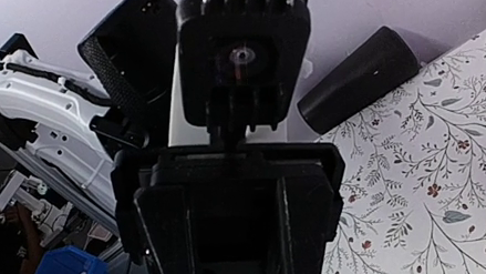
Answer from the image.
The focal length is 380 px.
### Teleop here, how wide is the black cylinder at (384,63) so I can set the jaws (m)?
0.082 metres

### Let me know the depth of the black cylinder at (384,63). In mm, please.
545 millimetres

